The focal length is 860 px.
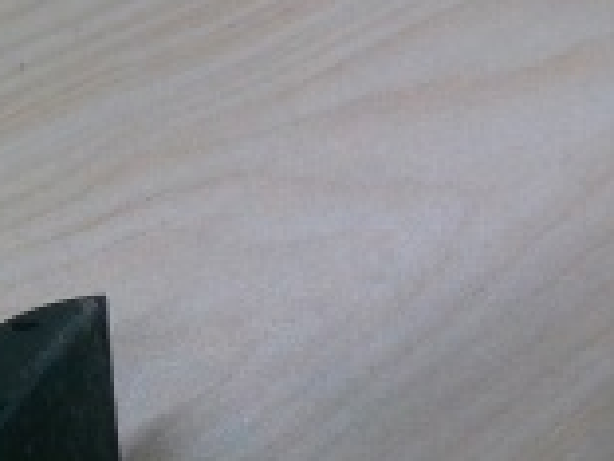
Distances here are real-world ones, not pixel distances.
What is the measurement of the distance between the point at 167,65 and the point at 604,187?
70 millimetres

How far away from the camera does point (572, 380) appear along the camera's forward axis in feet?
0.349

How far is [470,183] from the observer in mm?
124

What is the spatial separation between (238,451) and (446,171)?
51 mm

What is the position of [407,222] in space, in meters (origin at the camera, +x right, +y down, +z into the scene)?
(0.014, -0.001, 0.121)

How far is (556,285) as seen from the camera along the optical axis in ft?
0.374

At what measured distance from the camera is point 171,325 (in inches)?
4.50

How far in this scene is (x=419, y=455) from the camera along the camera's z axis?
102mm

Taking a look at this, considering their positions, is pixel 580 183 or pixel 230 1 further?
pixel 230 1

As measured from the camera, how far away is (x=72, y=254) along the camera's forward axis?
122 mm

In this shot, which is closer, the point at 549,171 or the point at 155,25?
the point at 549,171

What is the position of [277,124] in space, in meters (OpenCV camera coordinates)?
(-0.004, -0.016, 0.132)

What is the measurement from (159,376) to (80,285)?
0.018 m

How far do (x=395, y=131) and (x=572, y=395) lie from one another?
48 millimetres

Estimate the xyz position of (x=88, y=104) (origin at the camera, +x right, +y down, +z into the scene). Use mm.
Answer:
(-34, -19, 137)

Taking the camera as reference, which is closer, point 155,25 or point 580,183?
point 580,183

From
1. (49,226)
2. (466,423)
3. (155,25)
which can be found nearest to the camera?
(466,423)

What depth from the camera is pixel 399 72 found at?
137 millimetres

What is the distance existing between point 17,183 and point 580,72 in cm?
8.7

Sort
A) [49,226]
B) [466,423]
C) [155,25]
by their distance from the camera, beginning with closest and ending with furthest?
[466,423] < [49,226] < [155,25]

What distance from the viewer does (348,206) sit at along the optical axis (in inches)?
4.86

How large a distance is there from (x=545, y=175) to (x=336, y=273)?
34 mm

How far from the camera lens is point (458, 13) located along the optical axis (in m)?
0.144
